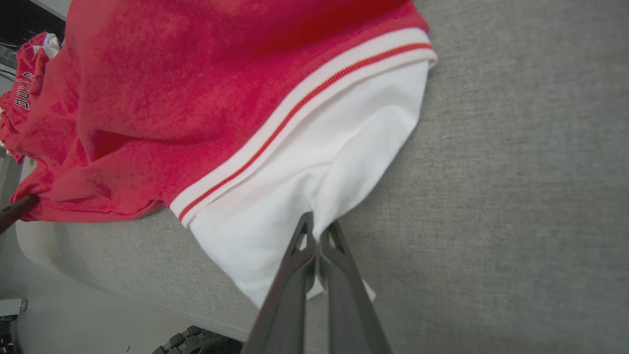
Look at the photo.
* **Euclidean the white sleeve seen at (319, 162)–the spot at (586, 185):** 93 millimetres
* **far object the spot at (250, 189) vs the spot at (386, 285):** the spot at (250, 189)
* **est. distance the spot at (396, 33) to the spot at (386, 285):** 103 millimetres
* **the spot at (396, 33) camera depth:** 94 millimetres
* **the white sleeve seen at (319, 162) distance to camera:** 111 millimetres
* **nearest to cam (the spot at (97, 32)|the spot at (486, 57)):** the spot at (486, 57)
